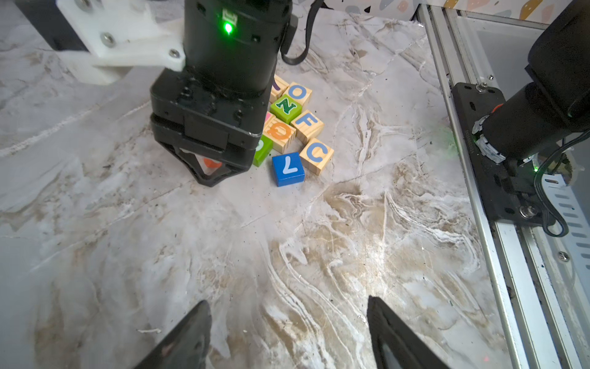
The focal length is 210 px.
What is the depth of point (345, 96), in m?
0.292
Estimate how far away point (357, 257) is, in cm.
20.4
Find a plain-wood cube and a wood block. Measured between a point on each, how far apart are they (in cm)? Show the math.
Plain-wood cube: pixel (298, 93), depth ≈ 26.5 cm
Wood block: pixel (308, 124), depth ≈ 24.7 cm
Offset in the image plane ≈ 4.6 cm
Depth offset = 26.5 - 24.7 = 1.8 cm
Straight-line distance = √(offset in the image plane² + depth offset²) = √(4.6² + 1.8²) = 4.9 cm
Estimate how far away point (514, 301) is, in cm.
20.0
